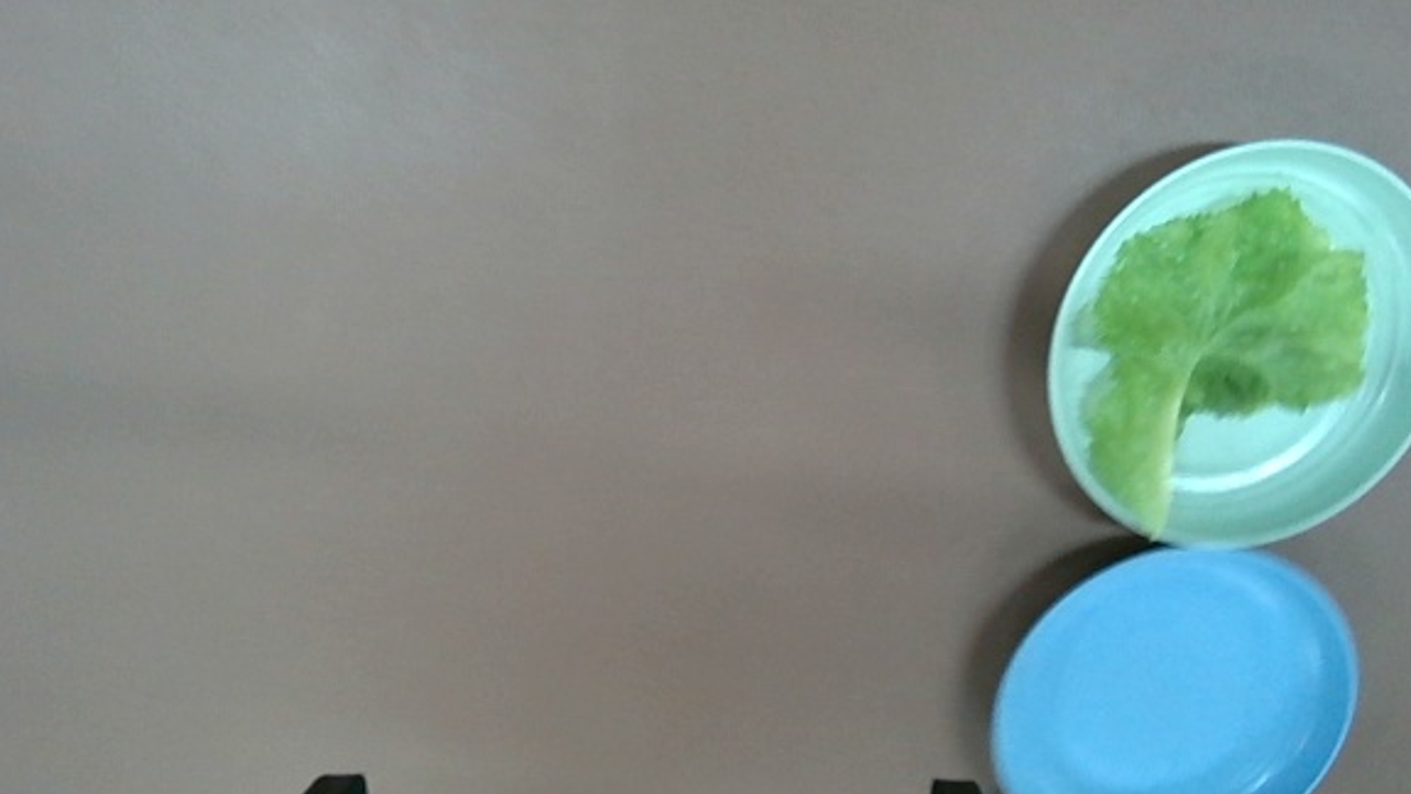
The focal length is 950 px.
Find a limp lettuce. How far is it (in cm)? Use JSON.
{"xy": [1230, 314], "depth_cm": 45.5}
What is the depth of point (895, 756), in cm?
55.0
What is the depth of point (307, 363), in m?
0.477
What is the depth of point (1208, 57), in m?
0.442
